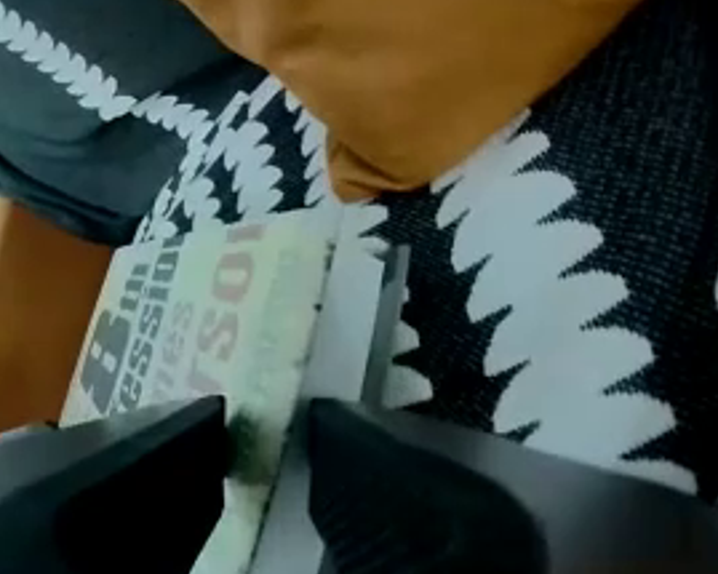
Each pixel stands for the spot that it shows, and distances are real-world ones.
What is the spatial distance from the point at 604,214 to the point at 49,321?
52.9 centimetres

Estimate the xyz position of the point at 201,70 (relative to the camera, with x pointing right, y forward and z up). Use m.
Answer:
(-0.133, 0.296, 0.186)

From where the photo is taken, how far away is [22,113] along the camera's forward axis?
12.28 inches

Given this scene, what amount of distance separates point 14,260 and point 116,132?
216 millimetres

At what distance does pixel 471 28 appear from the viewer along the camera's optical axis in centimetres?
9.8

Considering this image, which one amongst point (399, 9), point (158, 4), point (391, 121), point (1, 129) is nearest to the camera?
point (399, 9)

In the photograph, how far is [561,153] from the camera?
11.9 centimetres

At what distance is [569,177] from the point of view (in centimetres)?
11.7

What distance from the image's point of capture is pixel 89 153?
0.365 meters

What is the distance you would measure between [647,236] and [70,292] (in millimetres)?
544

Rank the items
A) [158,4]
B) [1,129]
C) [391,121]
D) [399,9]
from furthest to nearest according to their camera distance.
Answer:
[1,129] → [158,4] → [391,121] → [399,9]

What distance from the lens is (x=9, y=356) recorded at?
356 millimetres

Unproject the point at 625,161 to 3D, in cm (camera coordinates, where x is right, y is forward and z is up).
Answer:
(7.8, 10.6, 3.3)

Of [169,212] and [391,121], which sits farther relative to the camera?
[169,212]

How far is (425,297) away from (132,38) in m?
0.313

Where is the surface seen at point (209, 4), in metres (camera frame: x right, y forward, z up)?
(-0.047, 0.107, 0.094)

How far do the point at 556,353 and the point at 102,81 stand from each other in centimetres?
39.3

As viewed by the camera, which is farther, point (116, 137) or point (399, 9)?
point (116, 137)

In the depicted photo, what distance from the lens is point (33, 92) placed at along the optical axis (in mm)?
291

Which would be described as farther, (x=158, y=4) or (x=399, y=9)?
(x=158, y=4)

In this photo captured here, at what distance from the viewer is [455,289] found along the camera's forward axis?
13.7 cm

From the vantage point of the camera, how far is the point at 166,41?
0.262 m

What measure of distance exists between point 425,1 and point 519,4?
0.087 ft
